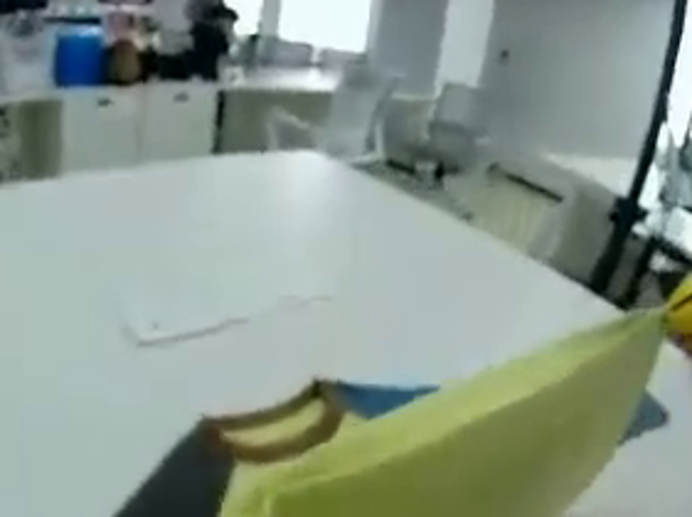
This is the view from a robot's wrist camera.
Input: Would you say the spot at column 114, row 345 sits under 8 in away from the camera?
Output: no
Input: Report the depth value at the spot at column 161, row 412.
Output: The spot at column 161, row 412 sits about 41.9 cm away.
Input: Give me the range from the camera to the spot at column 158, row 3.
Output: Approximately 488.6 cm.
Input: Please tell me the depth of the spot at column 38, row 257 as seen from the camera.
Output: About 62.5 cm.
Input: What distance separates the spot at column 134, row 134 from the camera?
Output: The spot at column 134, row 134 sits about 226.0 cm away.
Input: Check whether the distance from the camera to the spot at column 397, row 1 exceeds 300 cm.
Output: yes
